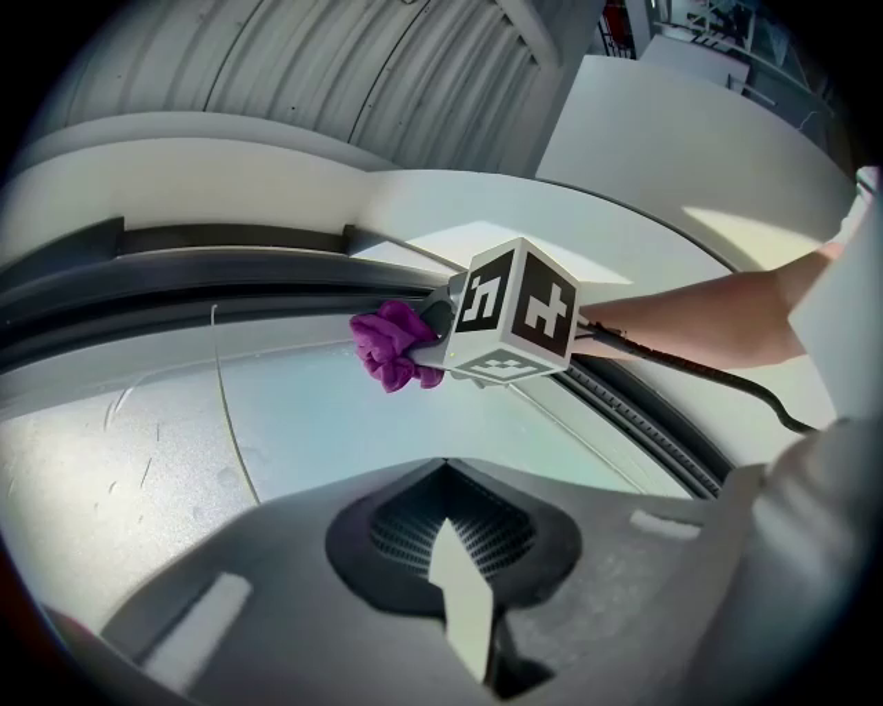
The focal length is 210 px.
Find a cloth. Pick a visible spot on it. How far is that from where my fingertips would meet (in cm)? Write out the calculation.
Where the fingertips would meet: pixel (460, 450), depth: about 11.0 cm
Cloth: pixel (392, 345), depth: about 22.8 cm
Forward = object depth - fingertip depth = 22.8 - 11.0 = 11.8 cm
Right of the fingertips: about -6.8 cm
Down from the fingertips: about -6.4 cm
Straight-line distance = sqrt(forward^2 + right^2 + down^2) = sqrt(11.8^2 + (-6.8)^2 + (-6.4)^2) = 15.0 cm
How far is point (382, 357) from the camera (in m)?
0.223
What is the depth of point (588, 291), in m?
0.316
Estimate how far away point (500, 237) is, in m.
0.402
